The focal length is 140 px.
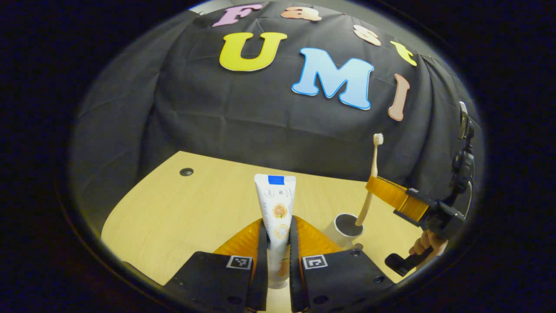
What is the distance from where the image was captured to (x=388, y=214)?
1.476 feet

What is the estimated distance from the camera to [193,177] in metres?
0.49

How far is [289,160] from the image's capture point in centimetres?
77.1

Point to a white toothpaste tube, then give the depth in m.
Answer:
[275, 204], 0.108 m

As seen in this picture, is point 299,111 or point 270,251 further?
point 299,111

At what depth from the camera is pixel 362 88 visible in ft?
1.83

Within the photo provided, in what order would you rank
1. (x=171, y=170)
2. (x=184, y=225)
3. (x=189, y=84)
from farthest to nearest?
(x=189, y=84) > (x=171, y=170) > (x=184, y=225)

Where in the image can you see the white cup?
(344,228)

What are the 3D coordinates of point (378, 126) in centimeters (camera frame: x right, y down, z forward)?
(60.0, -23.1, 64.6)

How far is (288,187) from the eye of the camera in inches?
4.39

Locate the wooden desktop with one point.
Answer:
(182, 213)

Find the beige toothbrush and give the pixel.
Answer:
(366,204)

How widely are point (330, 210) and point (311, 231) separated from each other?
429 mm

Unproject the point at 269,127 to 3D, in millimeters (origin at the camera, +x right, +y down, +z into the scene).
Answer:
(-41, -193, 697)

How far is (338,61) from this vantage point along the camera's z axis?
1.670 feet

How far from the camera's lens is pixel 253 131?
70.9cm

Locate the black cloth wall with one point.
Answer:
(260, 113)

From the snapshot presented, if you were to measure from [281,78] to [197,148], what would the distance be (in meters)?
0.66

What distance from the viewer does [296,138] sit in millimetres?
716

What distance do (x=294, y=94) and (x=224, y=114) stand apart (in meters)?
0.38

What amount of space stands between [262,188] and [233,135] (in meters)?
0.68

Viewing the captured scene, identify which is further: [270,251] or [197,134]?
[197,134]
